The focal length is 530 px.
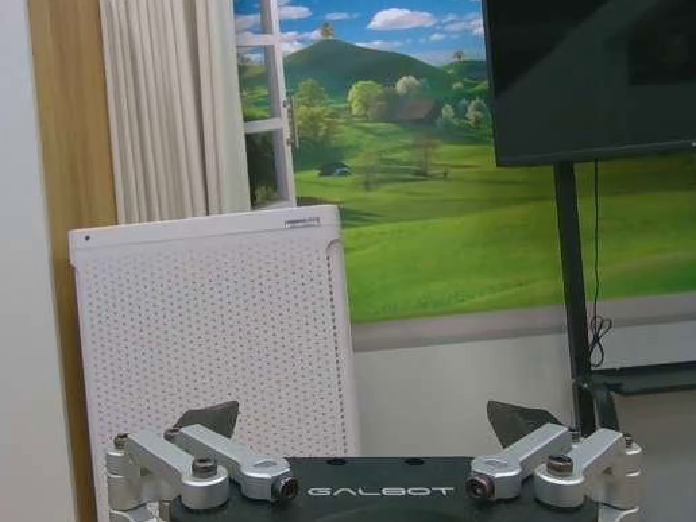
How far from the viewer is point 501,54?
4.249 ft

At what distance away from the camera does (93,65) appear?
1.38m

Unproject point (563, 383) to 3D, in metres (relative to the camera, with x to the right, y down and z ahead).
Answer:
(0.624, 0.357, 1.533)

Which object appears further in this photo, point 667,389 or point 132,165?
point 132,165

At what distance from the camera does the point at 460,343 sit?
1547mm

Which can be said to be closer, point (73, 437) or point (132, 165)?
point (73, 437)

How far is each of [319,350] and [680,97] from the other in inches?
41.56

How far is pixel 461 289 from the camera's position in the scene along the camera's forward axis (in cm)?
155.0

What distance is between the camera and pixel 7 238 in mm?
1091

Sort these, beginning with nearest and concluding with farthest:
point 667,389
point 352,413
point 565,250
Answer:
1. point 352,413
2. point 667,389
3. point 565,250

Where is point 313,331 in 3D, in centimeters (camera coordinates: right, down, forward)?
(-6.8, 13.9, 104.2)

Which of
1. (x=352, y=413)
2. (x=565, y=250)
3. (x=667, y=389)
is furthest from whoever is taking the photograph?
(x=565, y=250)

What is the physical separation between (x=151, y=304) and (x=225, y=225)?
21.7cm

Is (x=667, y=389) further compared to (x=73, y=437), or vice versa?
(x=667, y=389)

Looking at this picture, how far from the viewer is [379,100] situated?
157.4 cm

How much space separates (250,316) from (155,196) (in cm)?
57.7

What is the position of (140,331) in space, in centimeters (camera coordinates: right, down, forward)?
(-41.5, 14.1, 105.0)

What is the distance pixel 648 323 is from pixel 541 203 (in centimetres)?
46.1

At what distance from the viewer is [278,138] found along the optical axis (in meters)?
1.58

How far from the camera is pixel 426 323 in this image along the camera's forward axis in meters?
1.55

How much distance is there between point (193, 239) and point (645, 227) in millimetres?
1255

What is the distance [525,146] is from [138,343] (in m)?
0.98

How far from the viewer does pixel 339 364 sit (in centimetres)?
104.5
